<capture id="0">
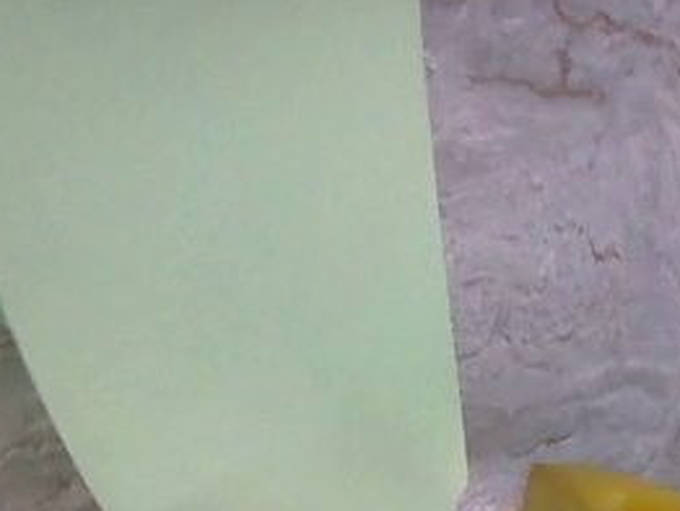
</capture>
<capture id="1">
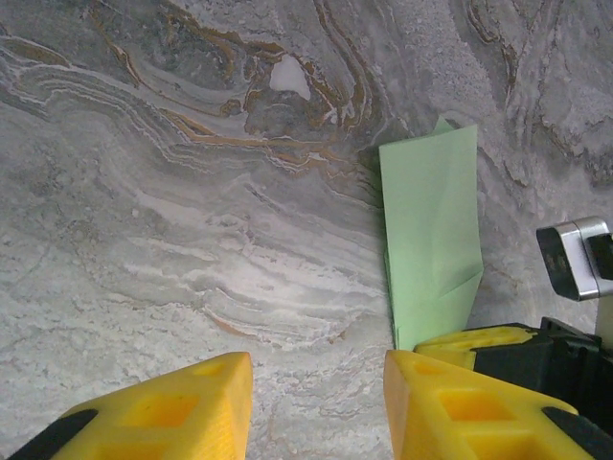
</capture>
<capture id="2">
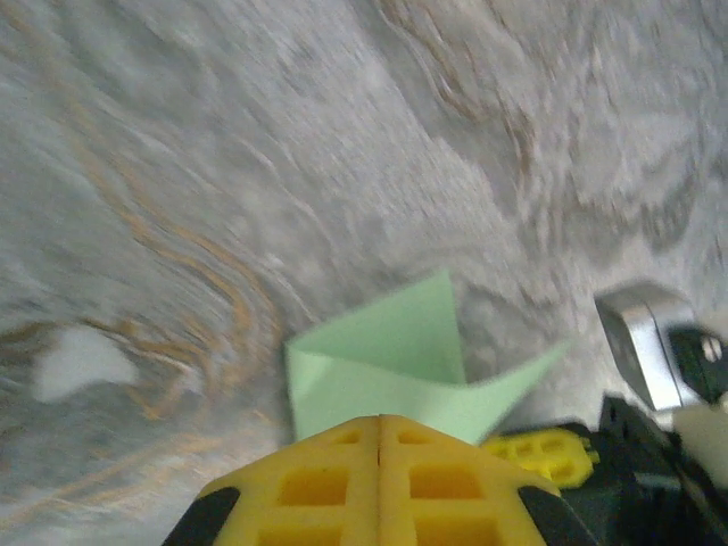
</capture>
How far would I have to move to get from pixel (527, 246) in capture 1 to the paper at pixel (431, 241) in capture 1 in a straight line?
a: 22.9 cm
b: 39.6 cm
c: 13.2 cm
c
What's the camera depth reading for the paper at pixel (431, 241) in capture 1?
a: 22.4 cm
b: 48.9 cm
a
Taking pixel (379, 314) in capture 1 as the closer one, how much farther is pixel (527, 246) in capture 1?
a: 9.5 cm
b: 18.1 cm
a
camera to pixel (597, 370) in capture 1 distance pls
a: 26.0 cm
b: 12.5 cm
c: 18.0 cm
c
